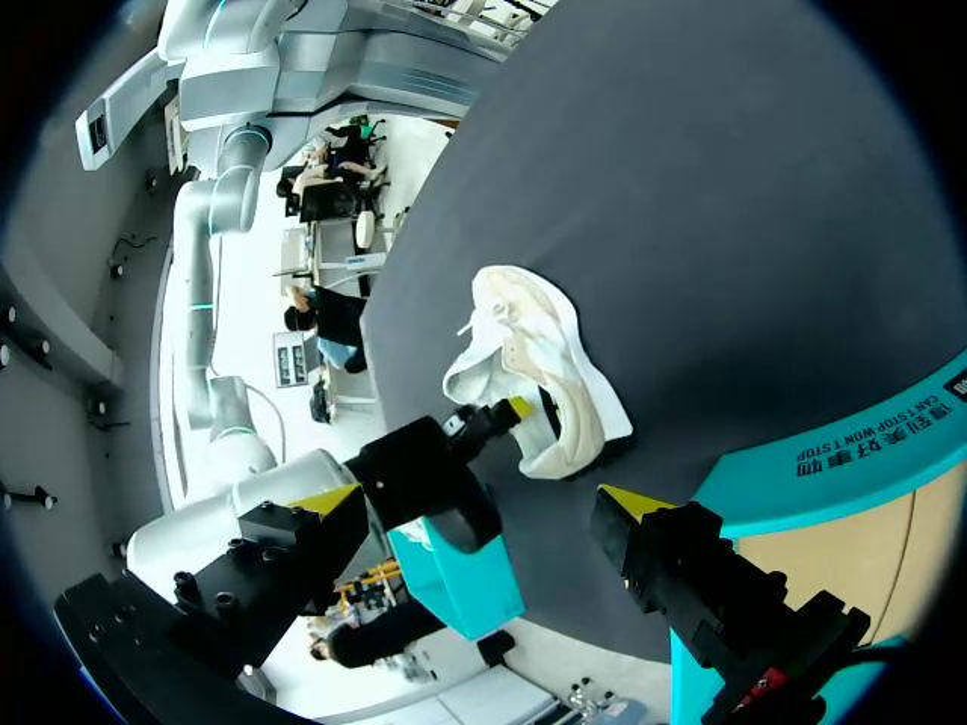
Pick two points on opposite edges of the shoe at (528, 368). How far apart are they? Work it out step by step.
Real size ~ 20.3 cm
Edge pixels: (473, 312), (603, 445)
Size in pixels = sqrt((603 - 473)**2 + (445 - 312)**2) = 186 px
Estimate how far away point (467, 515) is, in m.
0.213
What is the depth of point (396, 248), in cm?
80.9
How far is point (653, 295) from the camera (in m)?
0.275
